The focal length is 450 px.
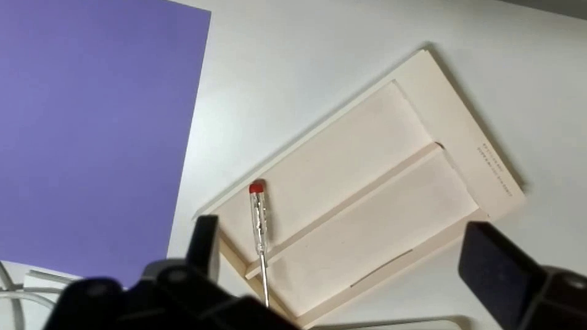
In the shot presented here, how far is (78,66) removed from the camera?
449 mm

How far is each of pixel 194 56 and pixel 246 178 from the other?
0.135m

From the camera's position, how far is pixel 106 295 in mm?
101

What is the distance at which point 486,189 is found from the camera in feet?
1.509

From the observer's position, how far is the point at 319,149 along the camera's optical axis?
0.473 m

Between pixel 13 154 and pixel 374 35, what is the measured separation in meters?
0.399

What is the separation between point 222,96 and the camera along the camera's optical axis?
0.461 metres

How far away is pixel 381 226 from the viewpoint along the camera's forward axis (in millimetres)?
495

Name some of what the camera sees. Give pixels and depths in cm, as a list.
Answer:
- tray (455,135): 44.4 cm
- worktop (224,123): 46.9 cm

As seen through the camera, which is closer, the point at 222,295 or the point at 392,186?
the point at 222,295

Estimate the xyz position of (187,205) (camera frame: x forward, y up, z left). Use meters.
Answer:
(0.493, -0.046, 0.118)

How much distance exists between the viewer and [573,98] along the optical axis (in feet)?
1.528

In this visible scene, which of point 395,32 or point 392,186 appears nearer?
point 395,32

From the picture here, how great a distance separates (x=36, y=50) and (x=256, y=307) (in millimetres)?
455

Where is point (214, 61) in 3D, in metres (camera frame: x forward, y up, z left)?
(0.451, 0.104, 0.079)

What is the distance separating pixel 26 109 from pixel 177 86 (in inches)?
6.45

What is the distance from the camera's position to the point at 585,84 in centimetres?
46.2

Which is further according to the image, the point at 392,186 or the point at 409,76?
the point at 392,186
